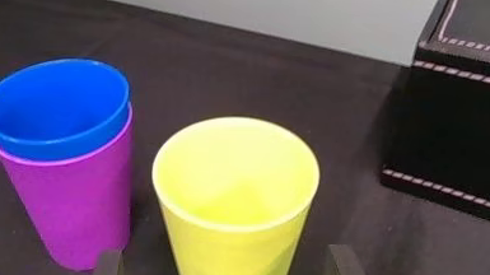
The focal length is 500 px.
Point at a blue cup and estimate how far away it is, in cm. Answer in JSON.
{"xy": [54, 111], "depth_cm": 25.6}
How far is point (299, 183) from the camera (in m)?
0.20
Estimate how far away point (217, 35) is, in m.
0.46
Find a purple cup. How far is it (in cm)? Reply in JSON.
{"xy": [77, 197], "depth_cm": 21.6}
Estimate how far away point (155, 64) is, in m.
0.42
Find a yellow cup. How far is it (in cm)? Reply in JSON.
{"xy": [234, 178], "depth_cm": 23.3}
